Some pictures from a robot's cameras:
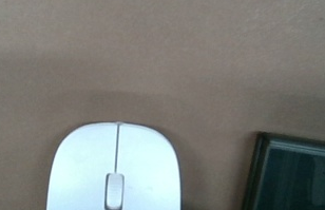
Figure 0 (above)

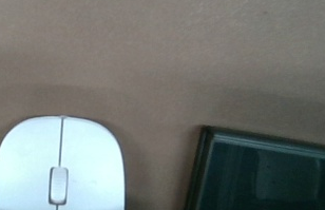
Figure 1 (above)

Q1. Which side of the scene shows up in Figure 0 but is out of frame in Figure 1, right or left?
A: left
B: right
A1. A

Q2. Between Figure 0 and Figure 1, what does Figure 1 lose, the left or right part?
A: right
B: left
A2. B

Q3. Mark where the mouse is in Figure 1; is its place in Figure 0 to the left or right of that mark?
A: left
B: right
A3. B

